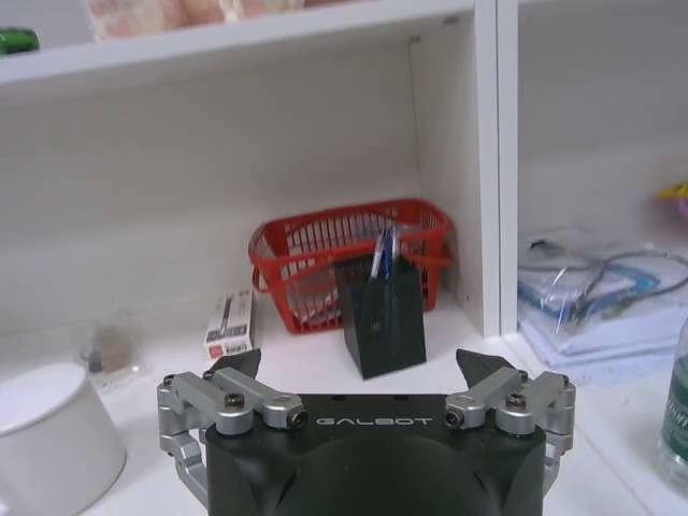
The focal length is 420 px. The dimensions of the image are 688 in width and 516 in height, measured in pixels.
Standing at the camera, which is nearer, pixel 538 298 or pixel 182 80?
pixel 538 298

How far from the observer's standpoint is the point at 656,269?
19.70 inches

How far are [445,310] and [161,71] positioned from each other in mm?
427

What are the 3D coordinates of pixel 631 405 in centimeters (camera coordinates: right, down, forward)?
(24.5, 12.1, 34.8)

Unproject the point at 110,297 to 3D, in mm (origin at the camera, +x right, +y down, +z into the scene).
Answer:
(-367, 58, 671)

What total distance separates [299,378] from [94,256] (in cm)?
40.8

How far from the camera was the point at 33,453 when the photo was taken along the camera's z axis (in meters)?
0.305

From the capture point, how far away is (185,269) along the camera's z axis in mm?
665

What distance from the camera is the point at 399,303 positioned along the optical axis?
413mm

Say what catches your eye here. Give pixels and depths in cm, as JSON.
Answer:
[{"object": "black pen holder", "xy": [382, 312], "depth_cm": 41.2}]

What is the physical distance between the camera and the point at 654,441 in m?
0.315

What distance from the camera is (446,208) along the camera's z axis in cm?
53.1

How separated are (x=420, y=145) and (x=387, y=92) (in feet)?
0.288

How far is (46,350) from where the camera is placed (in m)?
0.602

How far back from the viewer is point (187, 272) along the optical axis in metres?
0.666

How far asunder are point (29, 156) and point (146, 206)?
0.167m

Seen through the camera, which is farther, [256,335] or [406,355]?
[256,335]

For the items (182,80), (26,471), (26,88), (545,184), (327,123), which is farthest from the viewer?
(545,184)
